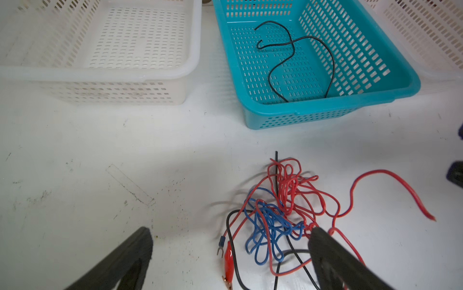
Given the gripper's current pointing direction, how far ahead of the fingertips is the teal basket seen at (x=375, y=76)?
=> about 21.8 cm
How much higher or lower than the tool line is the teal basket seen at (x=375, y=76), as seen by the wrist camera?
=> 6.1 cm up
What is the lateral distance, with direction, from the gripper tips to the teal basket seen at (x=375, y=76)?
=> 23.5 cm right
